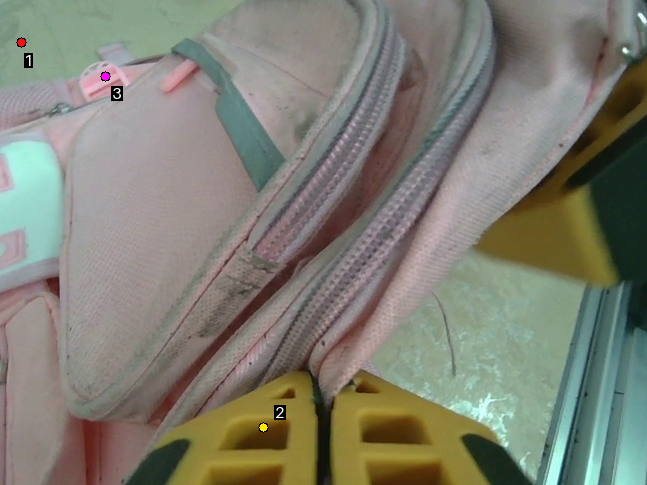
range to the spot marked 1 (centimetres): 38.9
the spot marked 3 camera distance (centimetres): 30.4
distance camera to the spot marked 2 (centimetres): 7.3
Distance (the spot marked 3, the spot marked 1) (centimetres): 17.2
